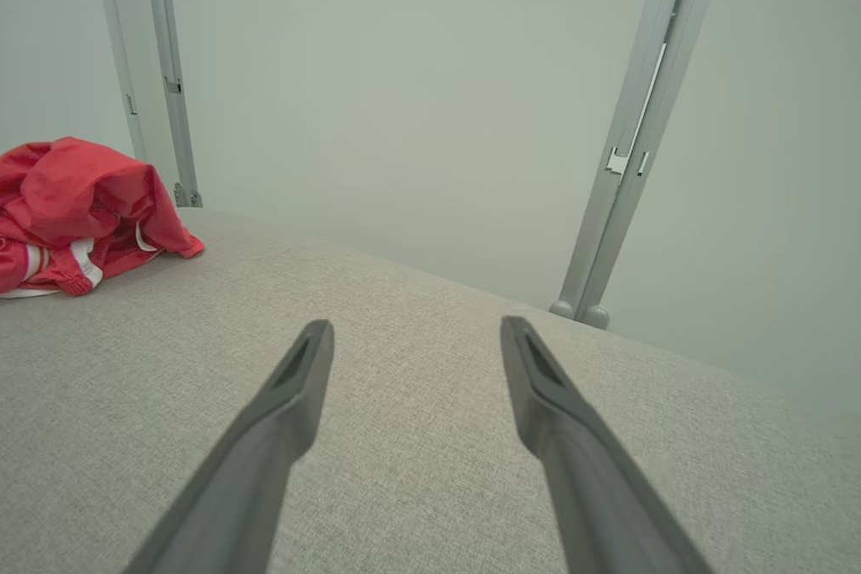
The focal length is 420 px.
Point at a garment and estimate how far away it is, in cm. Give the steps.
Location: (43, 213)
Edge pixels: (2, 155), (30, 297)
Span in the image = sqrt((30 - 2)**2 + (297 - 155)**2) = 145 px
True span ~ 12.4 cm
Depth = focal length * true span / span in the image = 420 * 12.4 / 145 = 35.9 cm
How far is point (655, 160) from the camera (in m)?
0.58
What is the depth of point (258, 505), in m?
0.07
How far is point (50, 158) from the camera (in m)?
0.35
